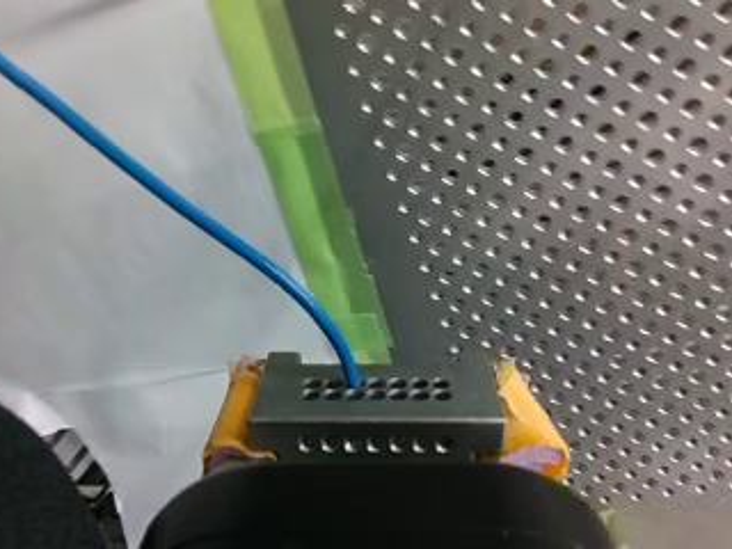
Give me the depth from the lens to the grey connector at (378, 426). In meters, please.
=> 0.108
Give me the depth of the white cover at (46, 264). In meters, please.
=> 0.486
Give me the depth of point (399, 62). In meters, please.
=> 0.355
